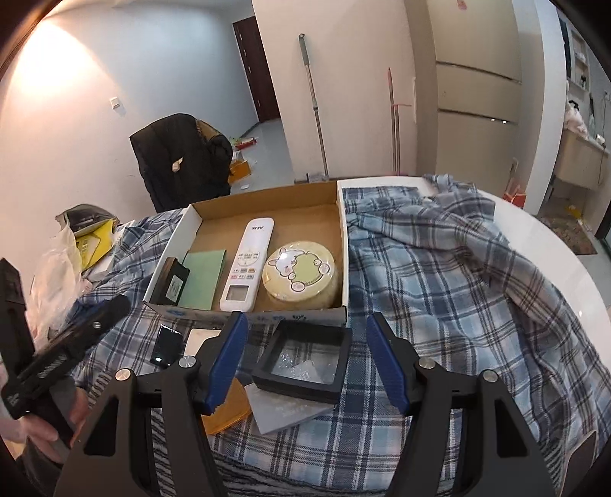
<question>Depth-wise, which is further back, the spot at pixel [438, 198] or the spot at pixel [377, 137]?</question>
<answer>the spot at pixel [377, 137]</answer>
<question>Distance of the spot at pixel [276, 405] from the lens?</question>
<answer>around 15.8 centimetres</answer>
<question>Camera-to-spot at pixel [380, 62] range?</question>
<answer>around 103.4 centimetres</answer>
